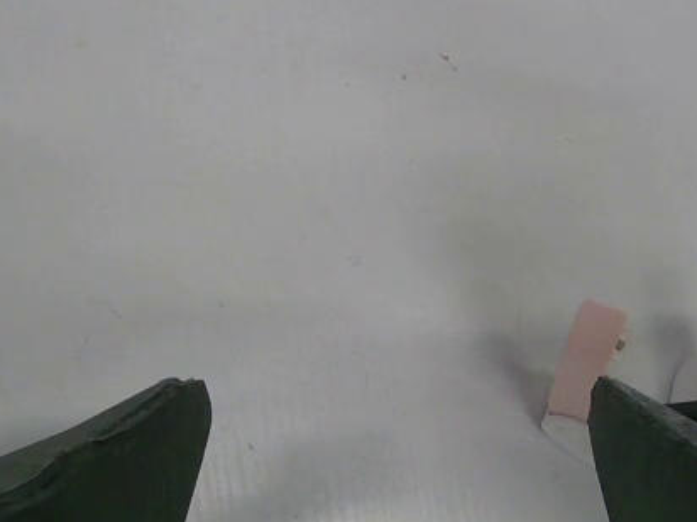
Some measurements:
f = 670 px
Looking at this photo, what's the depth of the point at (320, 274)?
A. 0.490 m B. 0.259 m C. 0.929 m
B
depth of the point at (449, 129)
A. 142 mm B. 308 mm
B
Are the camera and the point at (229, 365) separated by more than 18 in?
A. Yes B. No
B
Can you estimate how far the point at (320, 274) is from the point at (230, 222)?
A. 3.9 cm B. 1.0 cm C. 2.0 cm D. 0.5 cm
A
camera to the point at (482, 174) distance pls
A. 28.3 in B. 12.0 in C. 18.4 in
B
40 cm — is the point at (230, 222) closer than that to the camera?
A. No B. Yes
B
